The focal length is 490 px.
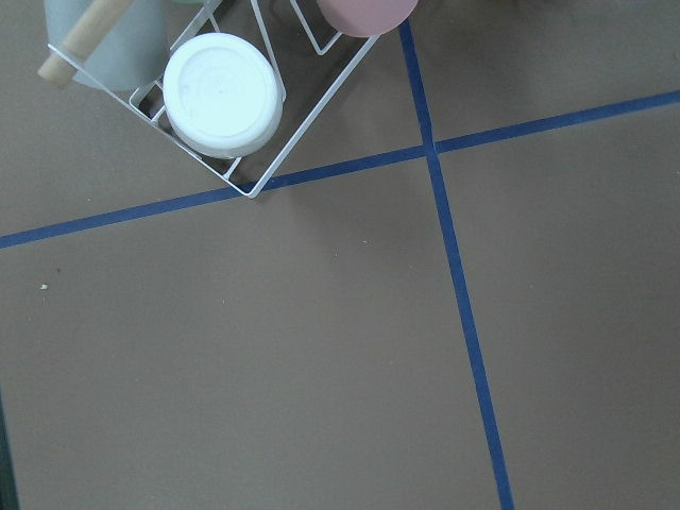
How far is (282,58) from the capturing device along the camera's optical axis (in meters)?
0.42

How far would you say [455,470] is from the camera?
39.7 cm

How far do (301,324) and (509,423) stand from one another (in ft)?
0.61

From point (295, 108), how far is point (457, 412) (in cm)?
28.3

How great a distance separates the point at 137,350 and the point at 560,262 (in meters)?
0.36

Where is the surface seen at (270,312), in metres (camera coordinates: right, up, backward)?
(-0.058, -0.046, -0.412)

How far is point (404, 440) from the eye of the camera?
40.0 cm

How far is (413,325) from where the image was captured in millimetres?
403

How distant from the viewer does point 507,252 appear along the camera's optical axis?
0.40m

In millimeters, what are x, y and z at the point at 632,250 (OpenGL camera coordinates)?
(233, 6, -394)

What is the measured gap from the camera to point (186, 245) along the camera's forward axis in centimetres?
41.9

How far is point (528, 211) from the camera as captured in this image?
0.40 meters

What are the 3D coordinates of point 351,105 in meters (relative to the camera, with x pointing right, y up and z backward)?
(0.009, 0.127, -0.414)

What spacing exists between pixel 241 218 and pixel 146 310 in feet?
0.37

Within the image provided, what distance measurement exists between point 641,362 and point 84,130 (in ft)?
1.64

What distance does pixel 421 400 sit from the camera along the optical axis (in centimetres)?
40.1

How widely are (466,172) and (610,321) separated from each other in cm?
16.4

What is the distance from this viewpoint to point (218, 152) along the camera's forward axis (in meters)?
0.27
